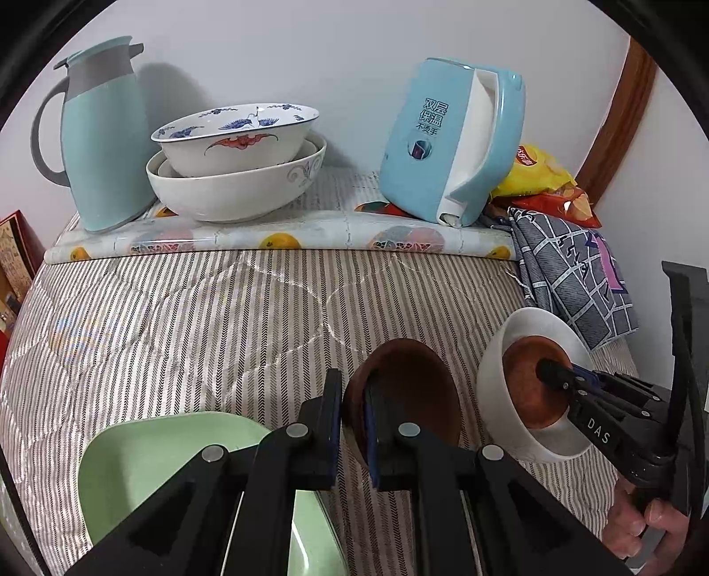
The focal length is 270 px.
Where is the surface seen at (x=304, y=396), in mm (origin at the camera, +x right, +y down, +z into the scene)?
(-30, 60, 176)

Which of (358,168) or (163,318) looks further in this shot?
(358,168)

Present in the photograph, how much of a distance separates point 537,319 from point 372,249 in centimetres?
16.4

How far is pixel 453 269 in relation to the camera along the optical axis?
275 mm

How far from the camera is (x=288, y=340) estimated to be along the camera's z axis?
0.20 meters

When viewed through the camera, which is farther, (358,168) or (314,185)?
(358,168)

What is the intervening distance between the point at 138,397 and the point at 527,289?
39.1 cm

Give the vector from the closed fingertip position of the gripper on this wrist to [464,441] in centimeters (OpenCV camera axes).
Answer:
(8.5, 6.4, 4.2)

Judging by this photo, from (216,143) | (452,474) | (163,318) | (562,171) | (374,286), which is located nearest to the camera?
(452,474)

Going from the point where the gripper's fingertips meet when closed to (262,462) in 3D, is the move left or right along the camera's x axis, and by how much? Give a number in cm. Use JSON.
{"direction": "left", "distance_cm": 2.3}

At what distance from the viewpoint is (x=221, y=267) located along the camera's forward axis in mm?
227

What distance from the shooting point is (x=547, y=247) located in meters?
0.24

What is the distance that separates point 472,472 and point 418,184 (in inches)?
11.19

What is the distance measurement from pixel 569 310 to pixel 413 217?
0.21m

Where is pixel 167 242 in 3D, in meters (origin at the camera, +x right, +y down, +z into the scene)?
(-0.172, -0.063, 0.211)

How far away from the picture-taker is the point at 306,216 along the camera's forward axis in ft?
0.85

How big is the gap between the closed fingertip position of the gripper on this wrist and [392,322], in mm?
102

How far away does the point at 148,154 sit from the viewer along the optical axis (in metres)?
0.22

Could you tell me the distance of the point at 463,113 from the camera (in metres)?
0.20

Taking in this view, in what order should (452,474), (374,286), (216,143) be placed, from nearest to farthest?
(452,474) → (216,143) → (374,286)

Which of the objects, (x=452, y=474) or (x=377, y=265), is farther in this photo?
(x=377, y=265)

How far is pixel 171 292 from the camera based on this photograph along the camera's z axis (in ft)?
0.67

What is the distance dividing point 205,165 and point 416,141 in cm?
21.0

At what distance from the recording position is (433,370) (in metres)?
0.13

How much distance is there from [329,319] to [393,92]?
0.33m

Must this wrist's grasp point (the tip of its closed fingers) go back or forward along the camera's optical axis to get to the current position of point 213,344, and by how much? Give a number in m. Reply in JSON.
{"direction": "forward", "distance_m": 0.055}

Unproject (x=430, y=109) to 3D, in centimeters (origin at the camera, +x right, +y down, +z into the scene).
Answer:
(8.3, -20.6, 21.7)
